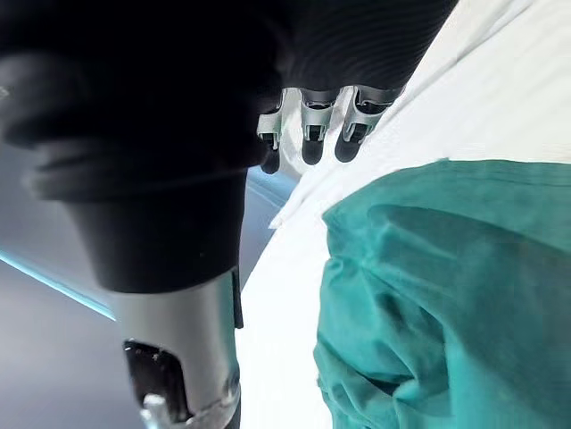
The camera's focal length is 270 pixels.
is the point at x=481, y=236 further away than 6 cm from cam Yes.
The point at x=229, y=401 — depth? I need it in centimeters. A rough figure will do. Approx. 7 cm.
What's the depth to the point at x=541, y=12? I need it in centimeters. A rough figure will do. Approx. 30 cm.
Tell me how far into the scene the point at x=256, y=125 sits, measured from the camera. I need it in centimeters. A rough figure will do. Approx. 6 cm.
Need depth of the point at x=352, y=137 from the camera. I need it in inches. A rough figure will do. Approx. 6 in.
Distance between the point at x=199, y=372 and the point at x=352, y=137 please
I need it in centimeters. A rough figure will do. Approx. 13 cm.
